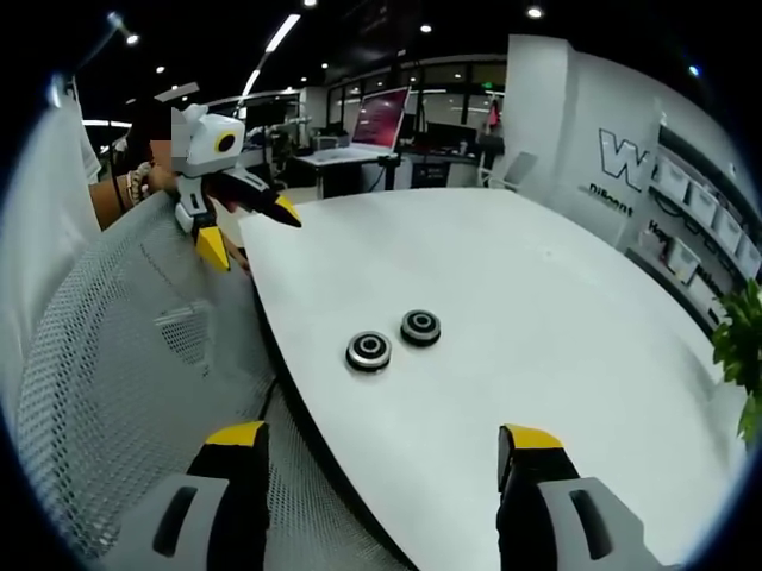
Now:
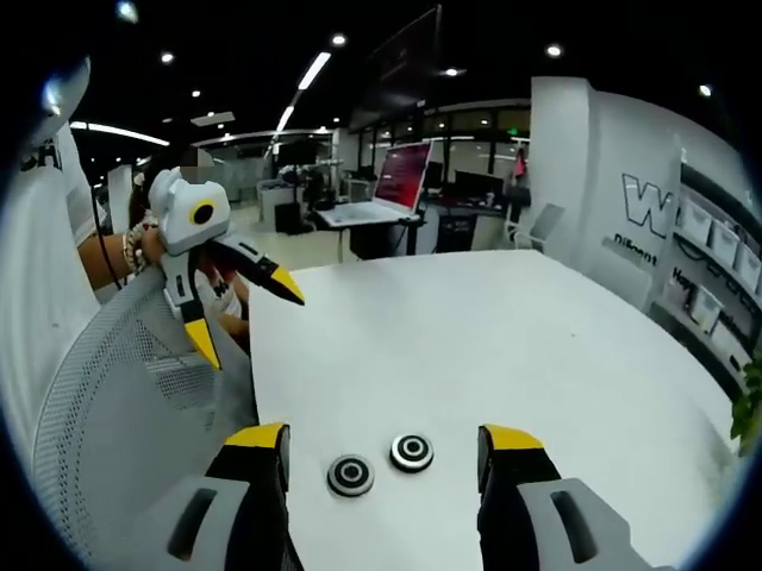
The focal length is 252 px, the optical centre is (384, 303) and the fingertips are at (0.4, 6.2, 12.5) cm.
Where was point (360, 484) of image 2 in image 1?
[378, 356]
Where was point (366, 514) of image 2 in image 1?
[385, 394]
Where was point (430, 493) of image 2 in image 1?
[441, 370]
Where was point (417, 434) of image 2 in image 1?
[424, 311]
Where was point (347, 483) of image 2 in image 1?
[366, 355]
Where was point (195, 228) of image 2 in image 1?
[216, 155]
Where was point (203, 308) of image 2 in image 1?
[215, 219]
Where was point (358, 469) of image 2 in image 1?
[376, 341]
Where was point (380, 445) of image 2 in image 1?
[391, 325]
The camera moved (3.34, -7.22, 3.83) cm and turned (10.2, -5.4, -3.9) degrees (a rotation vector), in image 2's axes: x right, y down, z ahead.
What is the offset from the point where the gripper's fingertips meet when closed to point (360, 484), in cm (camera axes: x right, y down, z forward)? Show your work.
Same point in image 1: (378, 356)
Lens distortion: too large to triangulate
Depth by eye ≈ 18.1 cm
Right of the camera ≈ -2.1 cm
Down from the camera ≈ 16.1 cm
Offset = (right, down, depth) − fingertips = (-2.1, 16.1, 18.1) − (0.4, 6.2, 12.5) = (-2.5, 9.9, 5.6) cm
If I closed now, would that point be between the fingertips? no
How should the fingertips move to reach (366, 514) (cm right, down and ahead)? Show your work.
Same point in image 1: (385, 394)
Lens distortion: too large to triangulate
Depth by eye ≈ 16.7 cm
Right of the camera ≈ -1.6 cm
Down from the camera ≈ 19.0 cm
Offset = (right, down, depth) − fingertips = (-1.6, 19.0, 16.7) − (0.4, 6.2, 12.5) = (-2.0, 12.8, 4.2) cm
If I closed now, would that point be between the fingertips? no
